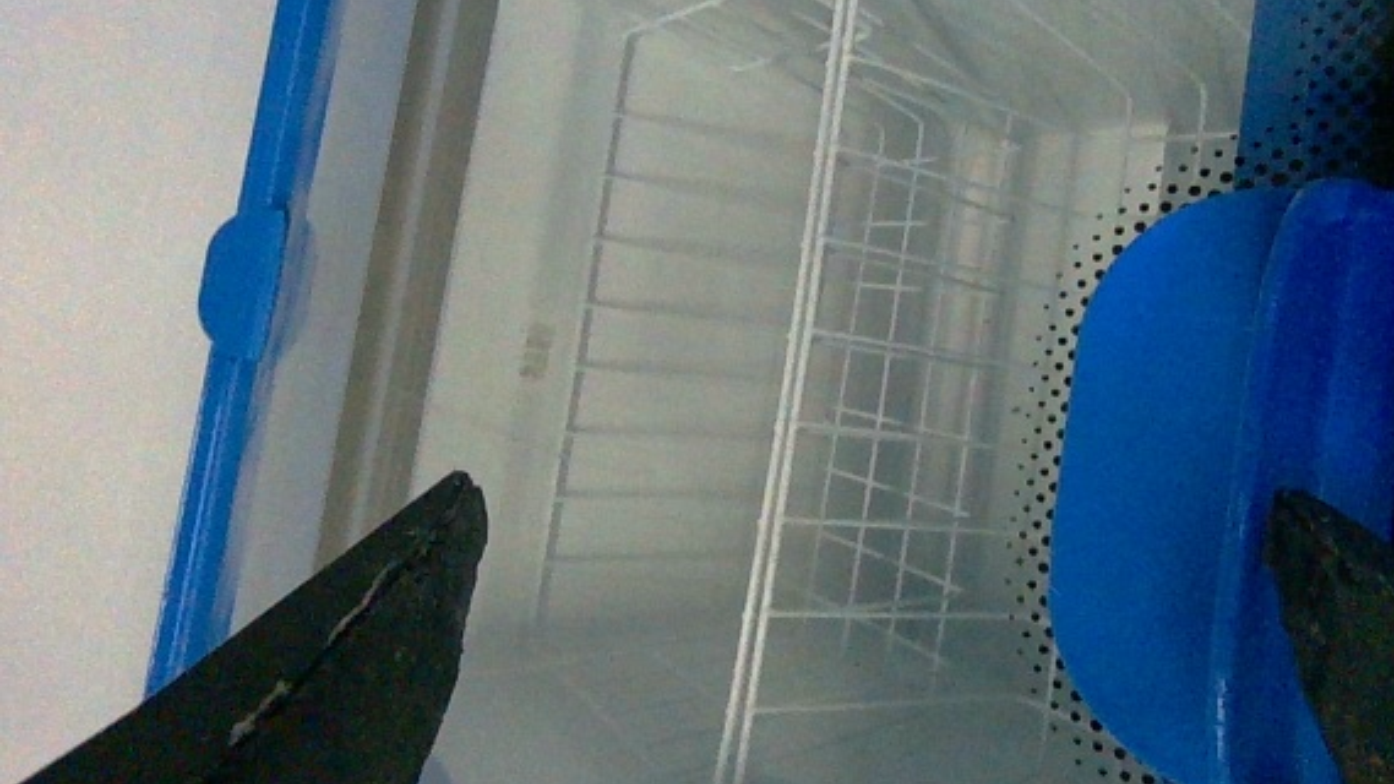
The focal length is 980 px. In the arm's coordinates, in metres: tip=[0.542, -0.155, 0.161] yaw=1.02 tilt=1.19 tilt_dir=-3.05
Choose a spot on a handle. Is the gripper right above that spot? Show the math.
Handle: pixel (1201, 540)
Going straight down, the gripper lands at: (1104, 534)
Offset right in the picture: about 0.014 m
Offset up in the picture: about -0.001 m
Picture right, in the arm's axes = (cos(yaw), sin(yaw)) = (cos(1.02), sin(1.02)) = (0.523, 0.852)
Picture up, in the arm's axes = (-sin(yaw), cos(yaw)) = (-0.852, 0.523)
Move = offset right * picture right + offset up * picture up = 0.014 * (0.523, 0.852) + (-0.001) * (-0.852, 0.523) = (0.008, 0.011) m
Target = tip + move = (0.542, -0.155) + (0.008, 0.011) = (0.550, -0.144) m
Length of the move = sqrt(0.008^2 + 0.011^2) = 0.014 m
Lined up (within 0.02 m)? 0.014 < 0.02, so yes
